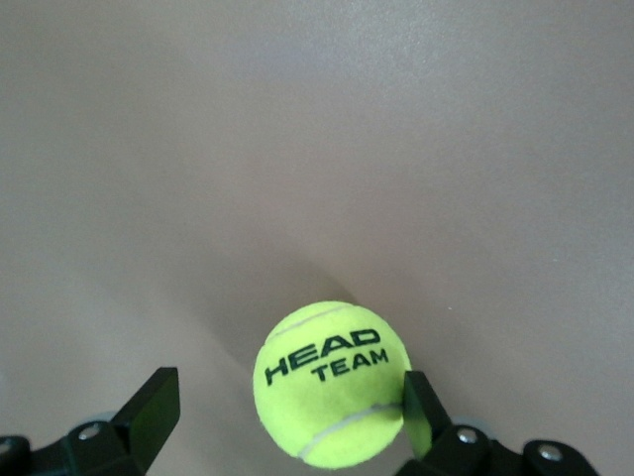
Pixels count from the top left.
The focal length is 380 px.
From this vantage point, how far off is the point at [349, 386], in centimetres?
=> Roughly 14 cm from the viewpoint.
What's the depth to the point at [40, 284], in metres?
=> It's 0.21 m away.
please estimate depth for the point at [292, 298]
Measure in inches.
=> About 8 in.
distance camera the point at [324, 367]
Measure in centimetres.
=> It's about 14 cm away.
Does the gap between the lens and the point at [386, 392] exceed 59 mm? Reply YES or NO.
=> YES
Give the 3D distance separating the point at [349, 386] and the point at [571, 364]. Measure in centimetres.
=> Just about 12 cm.
